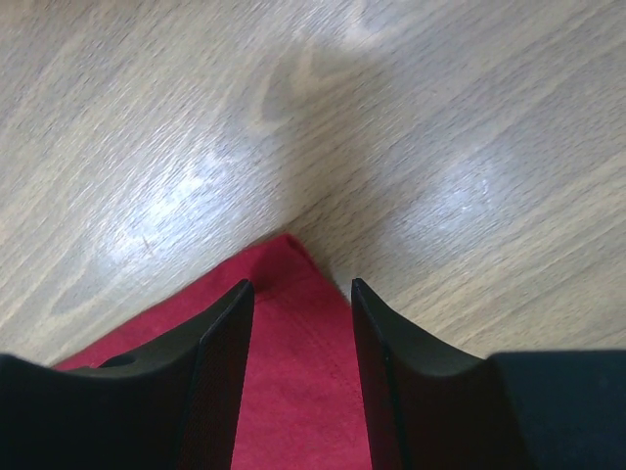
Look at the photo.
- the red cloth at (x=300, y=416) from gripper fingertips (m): 0.071
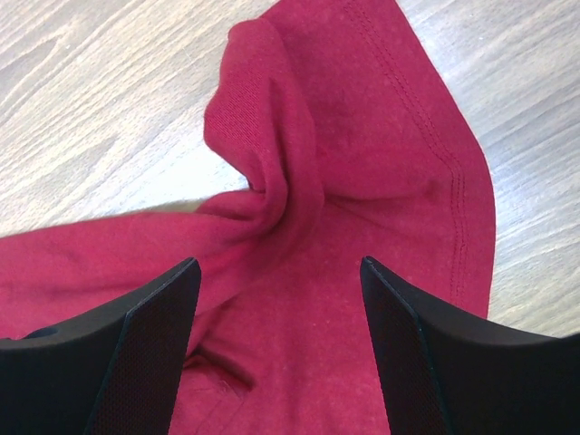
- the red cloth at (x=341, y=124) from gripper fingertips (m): 0.107
